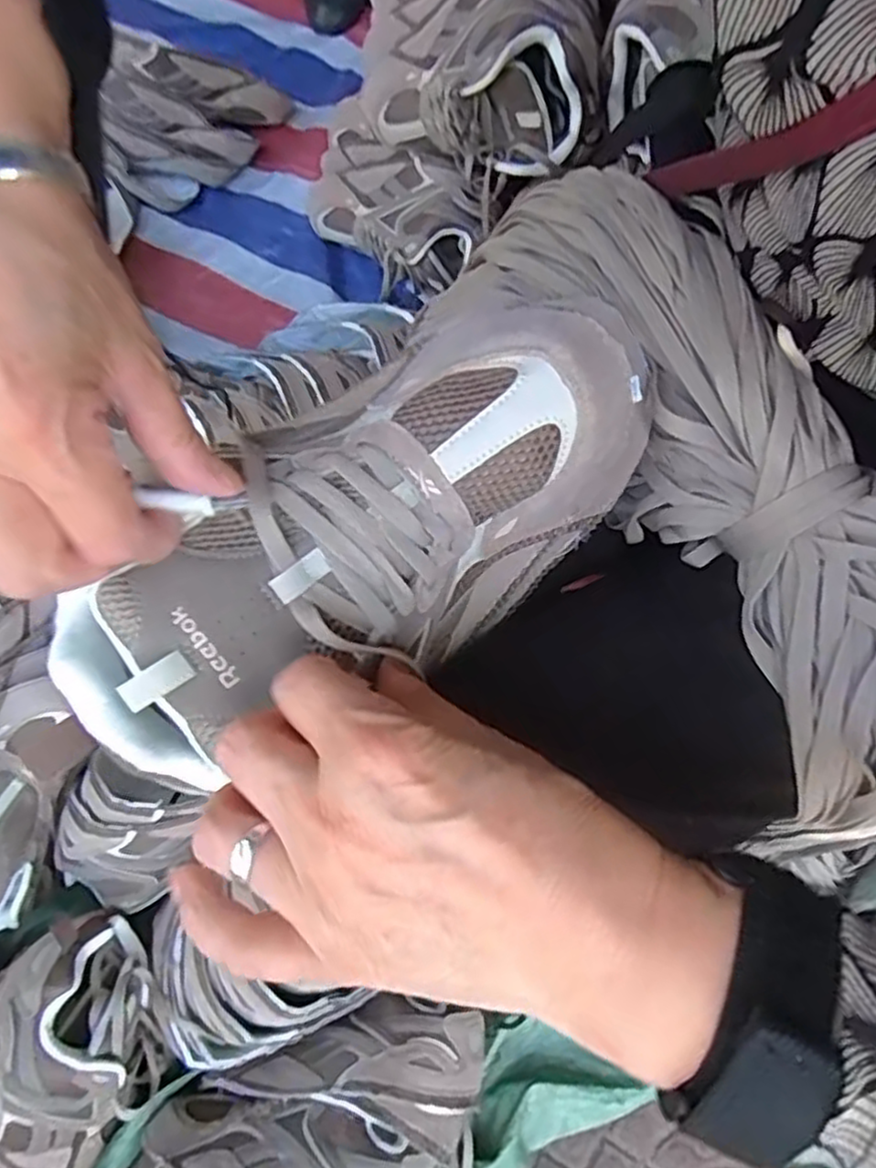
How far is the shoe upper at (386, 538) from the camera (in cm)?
28.9
